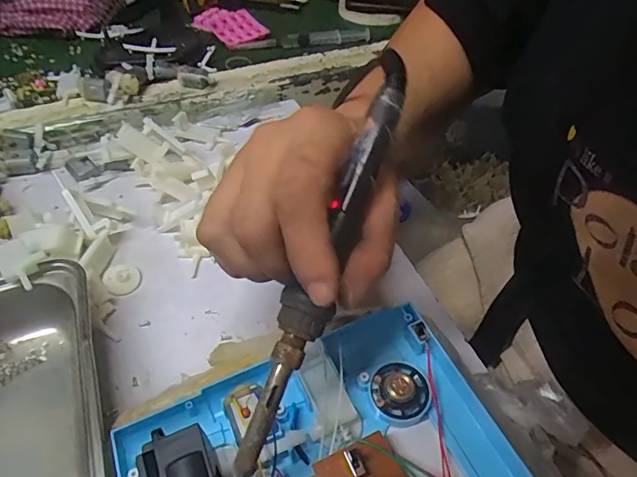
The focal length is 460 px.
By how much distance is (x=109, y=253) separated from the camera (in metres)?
0.338

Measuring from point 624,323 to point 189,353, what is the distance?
0.786 feet

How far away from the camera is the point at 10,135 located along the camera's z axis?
1.302ft

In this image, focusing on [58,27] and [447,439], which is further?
[58,27]

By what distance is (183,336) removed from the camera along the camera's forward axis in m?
0.298

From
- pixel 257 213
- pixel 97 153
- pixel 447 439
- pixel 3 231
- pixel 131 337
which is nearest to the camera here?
pixel 257 213

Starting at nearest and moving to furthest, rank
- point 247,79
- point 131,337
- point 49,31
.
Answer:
point 131,337 → point 247,79 → point 49,31

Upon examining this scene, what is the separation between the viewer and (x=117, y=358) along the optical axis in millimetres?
285

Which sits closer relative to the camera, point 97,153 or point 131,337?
point 131,337

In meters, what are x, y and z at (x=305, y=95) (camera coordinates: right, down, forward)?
(-0.014, -0.155, 0.502)

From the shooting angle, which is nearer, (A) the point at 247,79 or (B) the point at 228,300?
(B) the point at 228,300

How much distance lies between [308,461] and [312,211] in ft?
0.405

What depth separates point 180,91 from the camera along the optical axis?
45.9 cm

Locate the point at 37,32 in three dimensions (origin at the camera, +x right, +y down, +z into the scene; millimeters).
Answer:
(-332, -243, 547)

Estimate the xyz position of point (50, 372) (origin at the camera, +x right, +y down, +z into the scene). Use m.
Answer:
(-0.158, 0.079, 0.274)

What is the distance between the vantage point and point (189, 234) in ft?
1.112

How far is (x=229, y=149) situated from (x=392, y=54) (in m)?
0.222

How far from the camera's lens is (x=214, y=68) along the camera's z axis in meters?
0.506

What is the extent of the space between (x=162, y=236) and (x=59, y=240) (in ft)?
0.228

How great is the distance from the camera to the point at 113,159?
1.280 feet

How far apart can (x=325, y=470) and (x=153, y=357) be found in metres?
0.134

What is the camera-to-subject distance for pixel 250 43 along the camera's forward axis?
0.555m

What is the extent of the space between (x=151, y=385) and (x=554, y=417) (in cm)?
21.8
